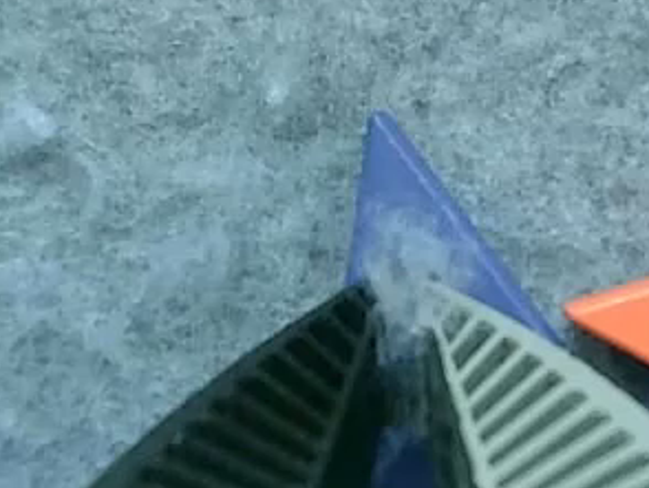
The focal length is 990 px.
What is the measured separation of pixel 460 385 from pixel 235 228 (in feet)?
0.145

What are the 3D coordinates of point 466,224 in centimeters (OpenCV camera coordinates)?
(1.8, -0.2, 12.5)

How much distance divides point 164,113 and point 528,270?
53 millimetres

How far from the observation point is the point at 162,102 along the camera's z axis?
139 millimetres

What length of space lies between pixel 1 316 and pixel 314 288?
43 millimetres

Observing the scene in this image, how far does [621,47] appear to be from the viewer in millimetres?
125

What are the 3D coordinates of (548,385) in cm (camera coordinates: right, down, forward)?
(2.3, 1.5, 10.3)

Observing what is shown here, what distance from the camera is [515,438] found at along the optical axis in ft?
0.315

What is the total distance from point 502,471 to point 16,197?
8.2cm

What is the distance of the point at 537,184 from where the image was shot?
0.421 feet

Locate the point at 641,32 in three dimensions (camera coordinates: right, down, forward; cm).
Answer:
(4.1, -2.8, 12.5)

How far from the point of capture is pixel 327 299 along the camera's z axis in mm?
124

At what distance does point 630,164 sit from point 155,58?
0.215 feet

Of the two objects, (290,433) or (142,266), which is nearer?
(290,433)

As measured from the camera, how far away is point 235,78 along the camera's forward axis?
0.137 meters

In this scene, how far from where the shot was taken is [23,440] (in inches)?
5.65

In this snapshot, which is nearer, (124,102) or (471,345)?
(471,345)

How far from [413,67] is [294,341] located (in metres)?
0.041

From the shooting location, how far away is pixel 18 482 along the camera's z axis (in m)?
0.144

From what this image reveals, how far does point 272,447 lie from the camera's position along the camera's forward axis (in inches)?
3.99
